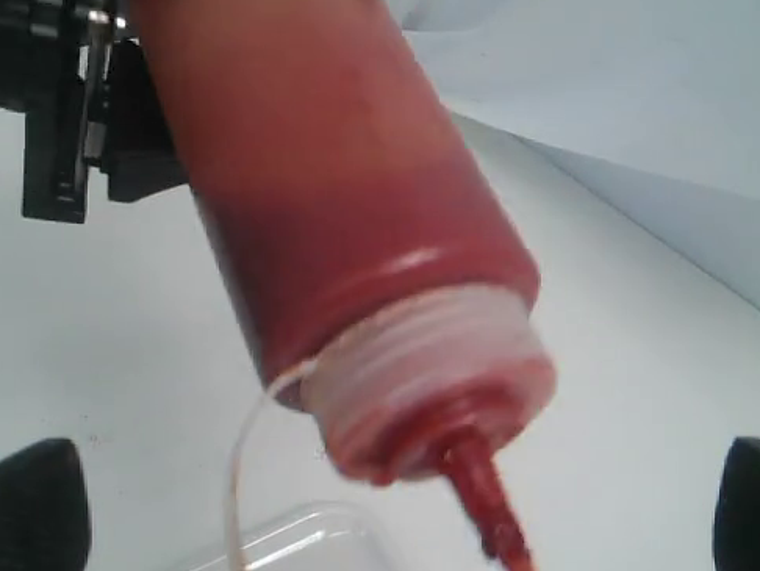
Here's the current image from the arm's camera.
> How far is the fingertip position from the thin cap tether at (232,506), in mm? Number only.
341
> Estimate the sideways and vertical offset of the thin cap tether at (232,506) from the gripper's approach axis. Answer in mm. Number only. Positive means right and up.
(-87, -181)
